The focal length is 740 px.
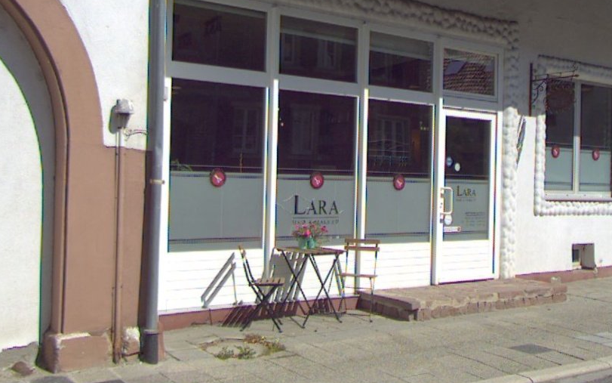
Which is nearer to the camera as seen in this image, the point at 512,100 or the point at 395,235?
the point at 395,235

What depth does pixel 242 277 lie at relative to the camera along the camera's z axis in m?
7.62

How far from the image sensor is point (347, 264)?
846cm

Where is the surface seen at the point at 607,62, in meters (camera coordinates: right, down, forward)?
(4.61, -1.90, 11.37)

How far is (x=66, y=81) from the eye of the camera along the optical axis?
18.0 ft

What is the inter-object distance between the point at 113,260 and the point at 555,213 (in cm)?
716

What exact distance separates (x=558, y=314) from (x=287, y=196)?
317cm

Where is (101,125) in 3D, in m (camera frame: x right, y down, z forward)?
(-1.56, -0.49, 5.65)

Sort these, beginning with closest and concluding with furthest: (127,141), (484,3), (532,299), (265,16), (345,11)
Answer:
(127,141) < (265,16) < (345,11) < (532,299) < (484,3)

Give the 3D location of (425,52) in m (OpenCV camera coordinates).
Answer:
(1.47, -1.65, 9.14)

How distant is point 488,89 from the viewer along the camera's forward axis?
9803 millimetres

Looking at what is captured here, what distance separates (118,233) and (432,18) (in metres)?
5.00

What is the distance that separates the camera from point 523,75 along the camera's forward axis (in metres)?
10.2

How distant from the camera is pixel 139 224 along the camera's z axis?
588 centimetres

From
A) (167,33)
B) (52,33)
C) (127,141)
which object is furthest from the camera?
(167,33)

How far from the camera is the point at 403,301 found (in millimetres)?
7861

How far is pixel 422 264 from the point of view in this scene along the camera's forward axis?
912 centimetres

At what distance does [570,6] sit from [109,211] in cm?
796

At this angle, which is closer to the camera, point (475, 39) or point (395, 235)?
point (395, 235)

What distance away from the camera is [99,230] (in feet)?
18.6

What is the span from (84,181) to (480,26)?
5968 mm

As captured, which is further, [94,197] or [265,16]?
[265,16]

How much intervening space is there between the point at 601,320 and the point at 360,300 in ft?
8.39
